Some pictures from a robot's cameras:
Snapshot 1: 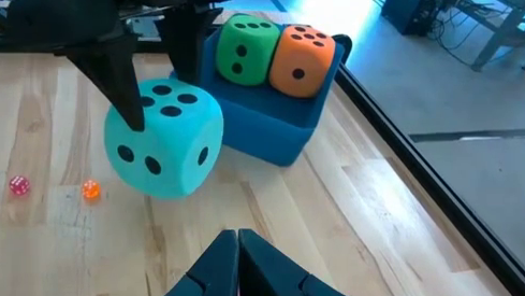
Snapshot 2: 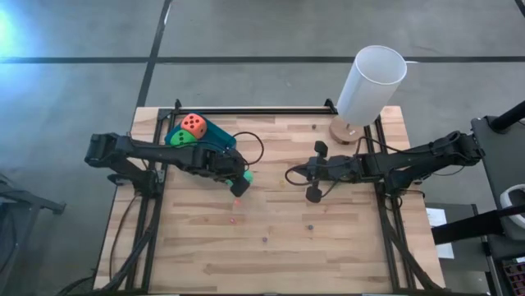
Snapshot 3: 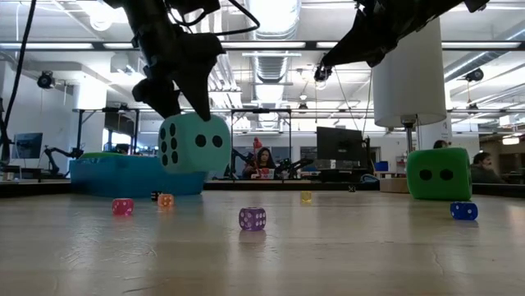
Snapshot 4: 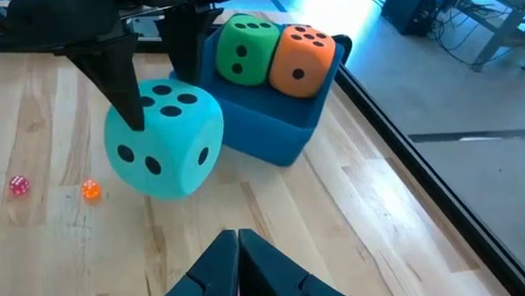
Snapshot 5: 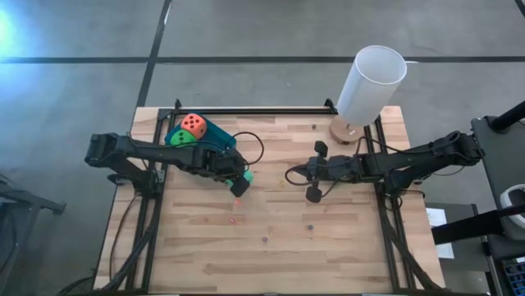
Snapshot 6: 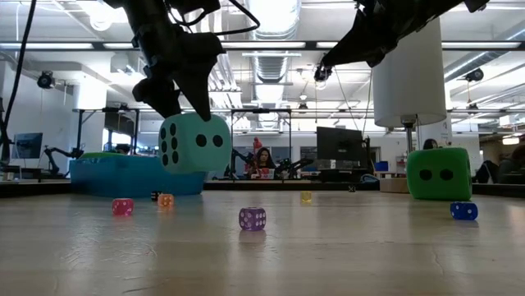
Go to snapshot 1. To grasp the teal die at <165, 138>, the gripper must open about 10.4 centimetres.
